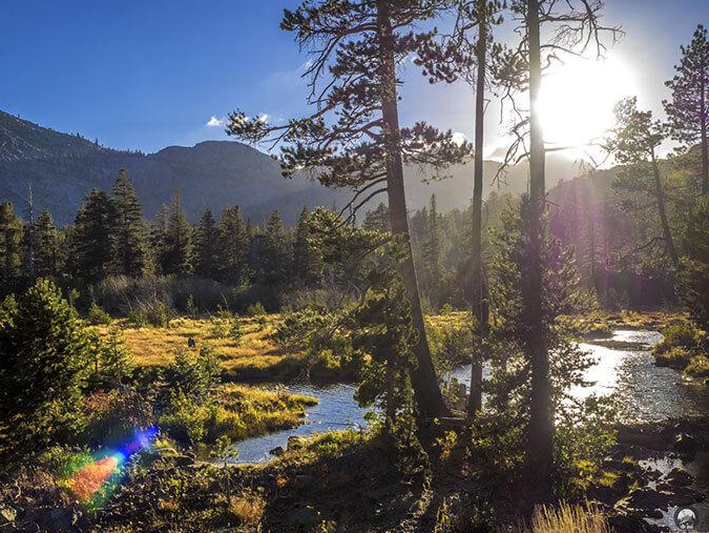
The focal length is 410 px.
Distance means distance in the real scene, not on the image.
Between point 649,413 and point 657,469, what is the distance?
209 inches

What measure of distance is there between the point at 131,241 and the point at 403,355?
175 ft

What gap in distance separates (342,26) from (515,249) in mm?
6680

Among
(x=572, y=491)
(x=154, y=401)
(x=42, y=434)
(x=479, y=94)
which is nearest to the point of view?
(x=572, y=491)

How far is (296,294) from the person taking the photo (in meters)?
51.5

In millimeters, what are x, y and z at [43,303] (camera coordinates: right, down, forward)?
(-7473, 885, 9915)

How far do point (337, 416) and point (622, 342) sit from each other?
25554 mm

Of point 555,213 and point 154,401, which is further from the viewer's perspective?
point 154,401

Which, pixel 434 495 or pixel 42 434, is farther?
pixel 42 434

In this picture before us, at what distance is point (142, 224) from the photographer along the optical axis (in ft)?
185

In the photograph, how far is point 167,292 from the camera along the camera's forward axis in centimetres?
4890

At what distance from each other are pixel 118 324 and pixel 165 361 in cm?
1595

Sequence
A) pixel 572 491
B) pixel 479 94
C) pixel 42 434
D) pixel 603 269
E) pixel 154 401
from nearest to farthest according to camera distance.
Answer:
pixel 572 491, pixel 42 434, pixel 479 94, pixel 154 401, pixel 603 269

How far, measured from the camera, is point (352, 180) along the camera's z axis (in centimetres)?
1106

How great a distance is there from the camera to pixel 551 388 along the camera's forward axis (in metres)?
8.11

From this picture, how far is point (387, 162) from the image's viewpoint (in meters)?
10.8

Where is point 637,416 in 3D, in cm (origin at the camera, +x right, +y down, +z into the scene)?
(990, 526, 1455)

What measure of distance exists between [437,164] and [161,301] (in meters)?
41.3

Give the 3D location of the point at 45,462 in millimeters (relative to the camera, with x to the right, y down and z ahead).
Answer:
(-6928, 4384, 9227)

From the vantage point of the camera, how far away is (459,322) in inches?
1301

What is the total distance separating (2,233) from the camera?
5374 centimetres

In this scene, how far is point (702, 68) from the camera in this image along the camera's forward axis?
25053 millimetres

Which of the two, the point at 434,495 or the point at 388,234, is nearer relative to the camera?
the point at 434,495
